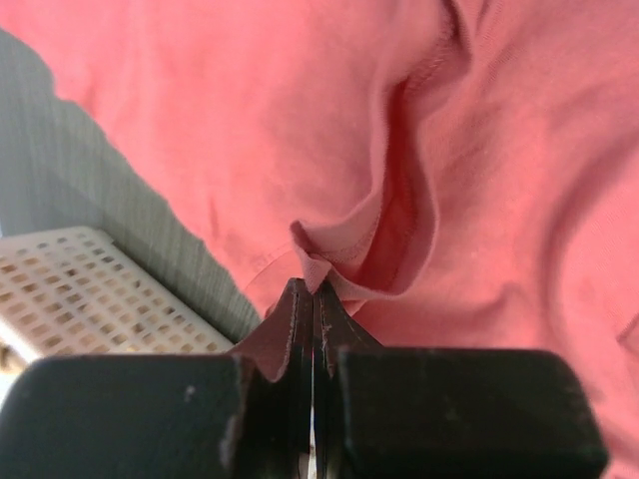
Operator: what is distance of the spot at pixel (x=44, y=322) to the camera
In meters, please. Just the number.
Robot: 0.228
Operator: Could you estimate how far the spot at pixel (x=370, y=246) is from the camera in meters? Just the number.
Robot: 0.175
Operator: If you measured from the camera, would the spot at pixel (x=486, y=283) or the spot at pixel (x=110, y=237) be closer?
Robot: spot at pixel (x=486, y=283)
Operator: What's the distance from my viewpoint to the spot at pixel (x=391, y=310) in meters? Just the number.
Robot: 0.197
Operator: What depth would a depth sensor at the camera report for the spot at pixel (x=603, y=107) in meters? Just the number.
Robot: 0.125
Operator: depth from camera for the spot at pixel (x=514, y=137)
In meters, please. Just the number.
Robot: 0.141
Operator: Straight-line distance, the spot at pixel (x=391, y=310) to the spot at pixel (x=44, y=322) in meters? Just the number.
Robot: 0.201
